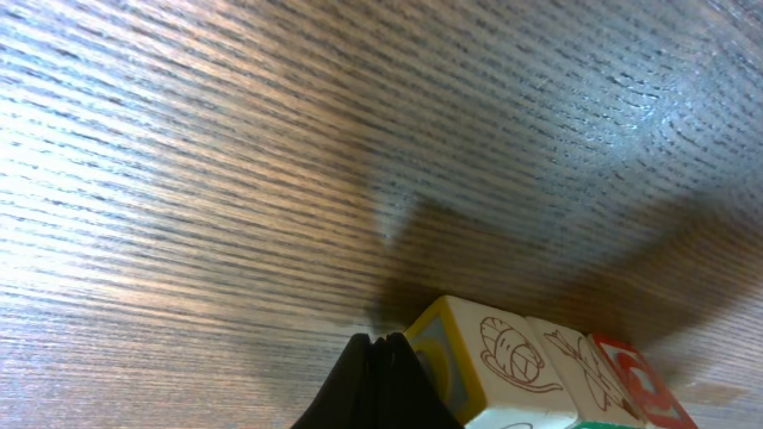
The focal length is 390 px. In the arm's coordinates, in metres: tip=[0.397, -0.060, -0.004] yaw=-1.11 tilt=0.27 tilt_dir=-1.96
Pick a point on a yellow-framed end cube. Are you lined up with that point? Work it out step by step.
Yellow-framed end cube: pixel (478, 356)
Going straight down, the gripper lands at: (373, 320)
Error right in the picture ≈ 0.021 m
Error up in the picture ≈ 0.007 m (as if seen from straight overhead; perspective puts the point's pixel below the landing spot)
Picture right, in the arm's axes = (cos(yaw), sin(yaw)) = (cos(-1.11), sin(-1.11)) = (0.445, -0.896)
Picture up, in the arm's axes = (-sin(yaw), cos(yaw)) = (0.896, 0.445)
Move = error right * picture right + error up * picture up = 0.021 * (0.445, -0.896) + 0.007 * (0.896, 0.445) = (0.016, -0.016) m
Target = tip + move = (0.397, -0.060) + (0.016, -0.016) = (0.413, -0.076) m
Length of the move = sqrt(0.016^2 + (-0.016)^2) = 0.023 m
Lined up (within 0.02 m)? 0.023 >= 0.02, so no
